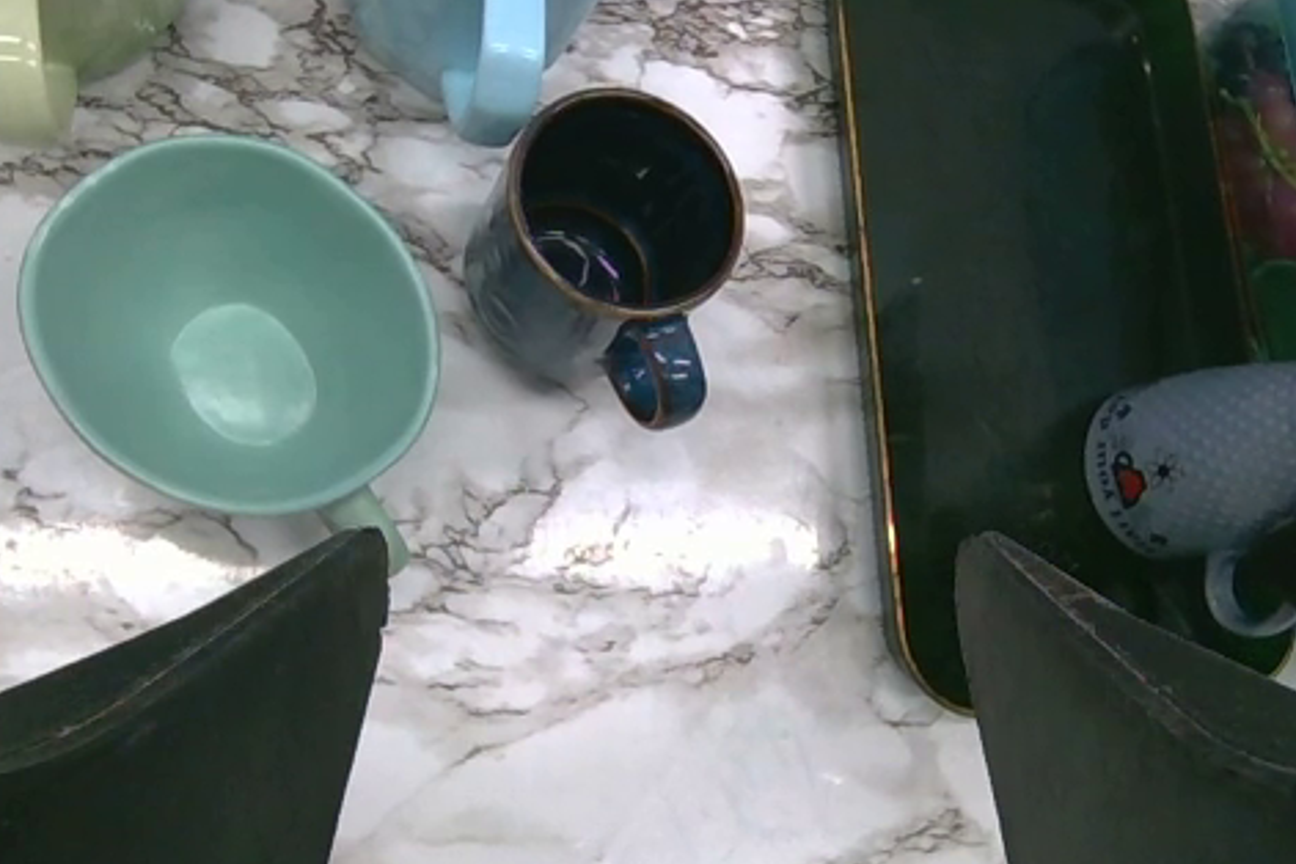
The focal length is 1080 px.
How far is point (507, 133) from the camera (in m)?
0.272
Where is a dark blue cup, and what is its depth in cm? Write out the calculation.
Position in the image: (612, 229)
Opposite edges: (559, 381), (681, 113)
Apparent size = sqrt((681 - 559)^2 + (381 - 113)^2) = 294 px
Actual size ≈ 8.7 cm
Depth = focal length * actual size / apparent size = 1080 * 8.7 / 294 = 32.0 cm
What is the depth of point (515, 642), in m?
0.320
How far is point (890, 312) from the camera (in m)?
0.396
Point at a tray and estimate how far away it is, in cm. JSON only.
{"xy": [1027, 155], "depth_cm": 44.1}
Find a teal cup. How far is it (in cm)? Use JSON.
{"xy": [227, 315], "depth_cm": 30.4}
